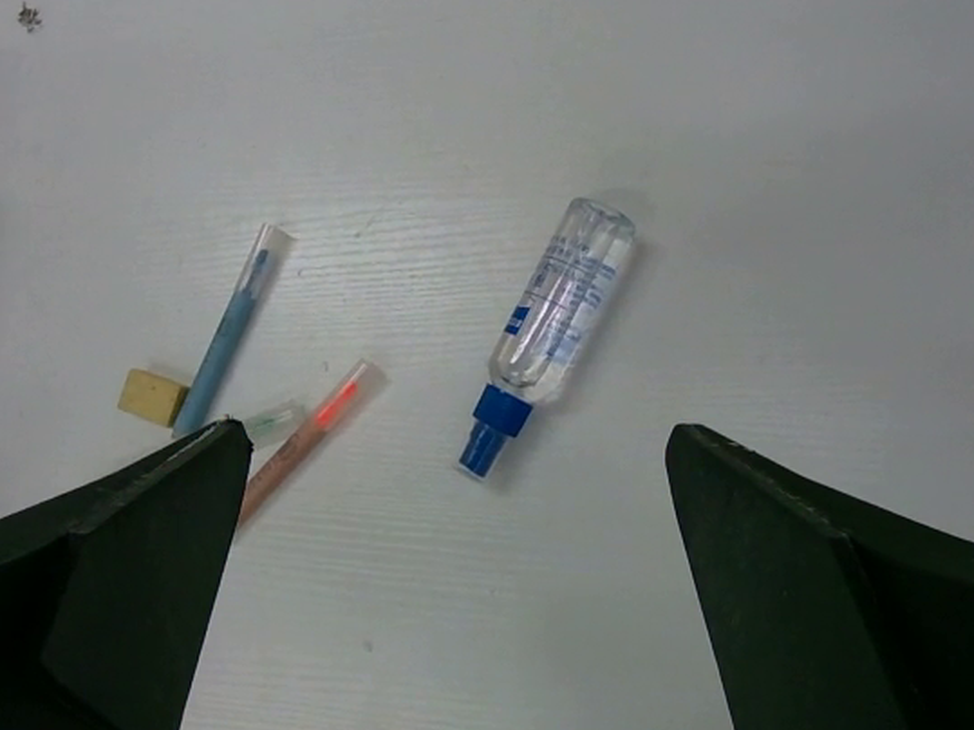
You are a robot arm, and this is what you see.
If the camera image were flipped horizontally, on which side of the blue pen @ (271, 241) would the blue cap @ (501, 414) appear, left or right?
Left
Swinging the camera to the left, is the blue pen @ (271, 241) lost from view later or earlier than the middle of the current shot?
Later
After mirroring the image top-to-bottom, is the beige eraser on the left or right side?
Left
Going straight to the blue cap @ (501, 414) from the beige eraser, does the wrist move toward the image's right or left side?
Right
